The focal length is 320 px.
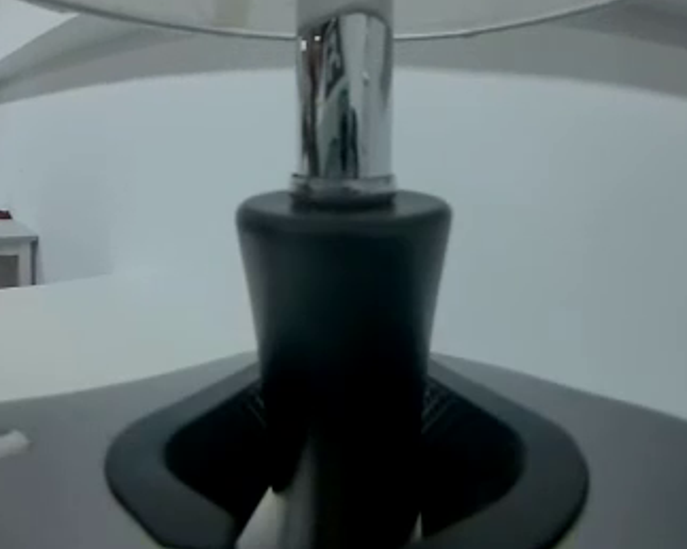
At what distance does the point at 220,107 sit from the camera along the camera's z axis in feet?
1.971

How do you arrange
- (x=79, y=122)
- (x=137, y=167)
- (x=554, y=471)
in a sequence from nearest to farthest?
(x=554, y=471) → (x=137, y=167) → (x=79, y=122)

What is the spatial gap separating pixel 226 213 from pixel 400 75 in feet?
1.423

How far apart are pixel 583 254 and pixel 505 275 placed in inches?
4.98

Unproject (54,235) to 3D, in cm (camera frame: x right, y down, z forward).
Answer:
(-104.8, -8.7, 94.0)

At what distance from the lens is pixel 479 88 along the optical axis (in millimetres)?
419

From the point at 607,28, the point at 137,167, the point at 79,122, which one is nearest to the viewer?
the point at 607,28

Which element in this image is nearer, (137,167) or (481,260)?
(481,260)

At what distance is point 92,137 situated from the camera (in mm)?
797

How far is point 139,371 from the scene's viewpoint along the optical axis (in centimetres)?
47.8

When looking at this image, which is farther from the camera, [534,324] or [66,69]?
[66,69]

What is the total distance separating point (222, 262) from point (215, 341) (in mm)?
160

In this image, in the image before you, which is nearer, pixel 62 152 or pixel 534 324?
pixel 534 324

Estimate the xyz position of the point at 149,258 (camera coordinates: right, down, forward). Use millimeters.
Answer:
(-483, -23, 741)

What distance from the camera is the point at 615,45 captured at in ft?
1.065

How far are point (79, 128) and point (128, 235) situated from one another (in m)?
0.487

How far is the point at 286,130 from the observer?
55.3 cm

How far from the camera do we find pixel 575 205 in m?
0.411

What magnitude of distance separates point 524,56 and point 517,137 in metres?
0.136

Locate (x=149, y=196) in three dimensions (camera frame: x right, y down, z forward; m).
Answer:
(-0.485, -0.175, 0.714)

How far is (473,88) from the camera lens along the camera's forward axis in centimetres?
42.3

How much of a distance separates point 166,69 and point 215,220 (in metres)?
0.440

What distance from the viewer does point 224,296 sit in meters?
0.666
